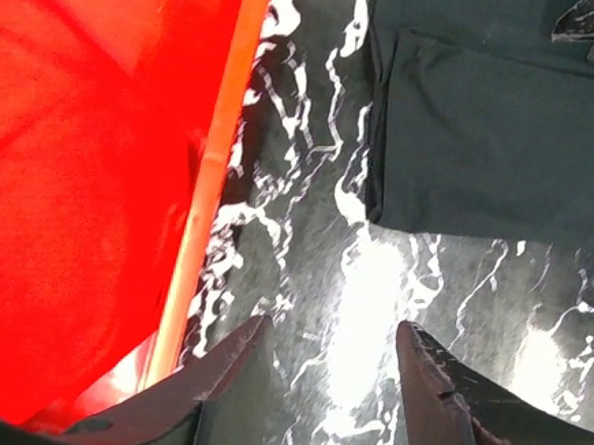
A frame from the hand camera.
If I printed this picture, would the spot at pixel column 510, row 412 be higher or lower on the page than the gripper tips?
lower

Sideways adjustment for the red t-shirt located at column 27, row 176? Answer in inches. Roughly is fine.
7 in to the left

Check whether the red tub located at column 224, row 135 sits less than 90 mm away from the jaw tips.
no

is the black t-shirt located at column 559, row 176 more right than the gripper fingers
yes

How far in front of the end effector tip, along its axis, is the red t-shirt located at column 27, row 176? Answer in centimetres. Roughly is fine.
16 cm

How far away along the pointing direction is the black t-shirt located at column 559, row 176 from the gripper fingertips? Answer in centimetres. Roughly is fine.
22 cm

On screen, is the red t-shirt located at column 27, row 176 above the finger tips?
yes

